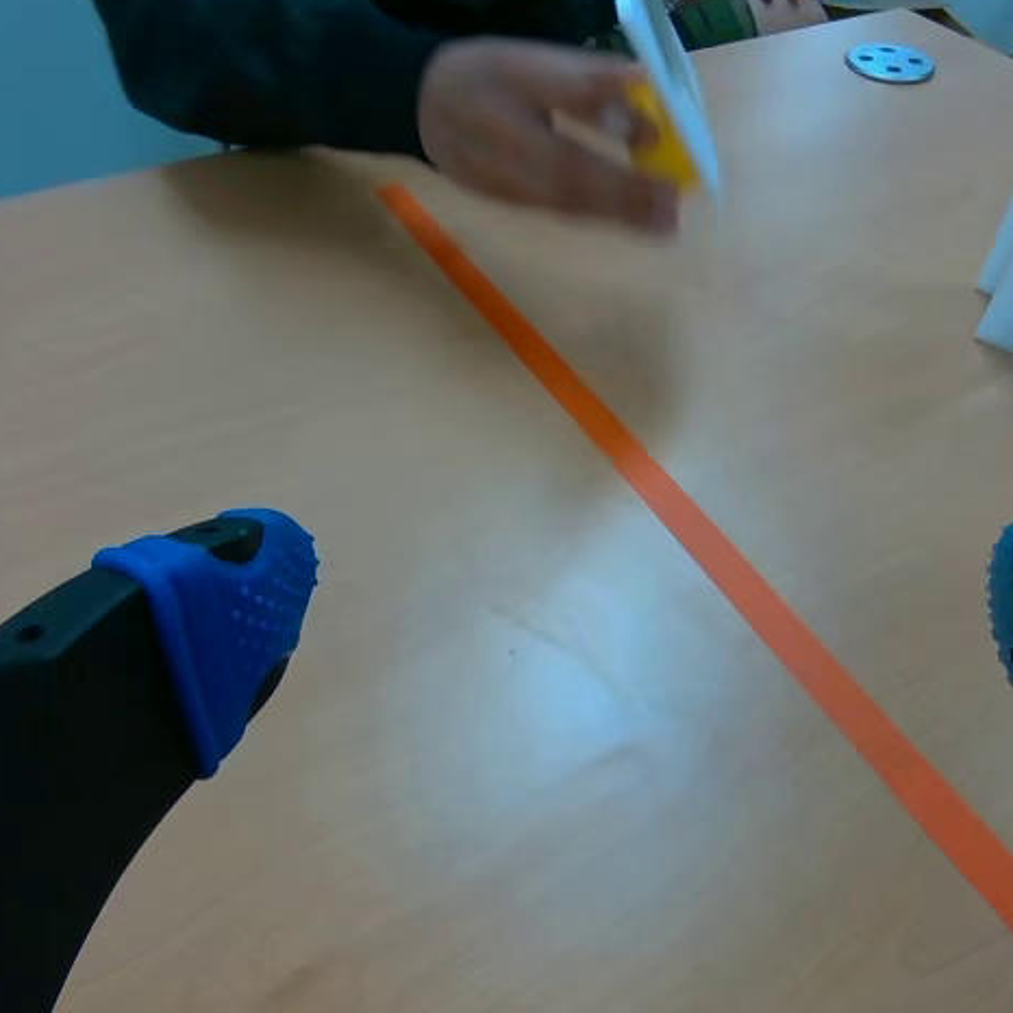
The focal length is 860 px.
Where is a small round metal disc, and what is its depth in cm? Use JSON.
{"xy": [885, 61], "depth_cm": 68.3}
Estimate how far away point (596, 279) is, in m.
0.483
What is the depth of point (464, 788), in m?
0.294
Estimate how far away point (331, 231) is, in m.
0.501
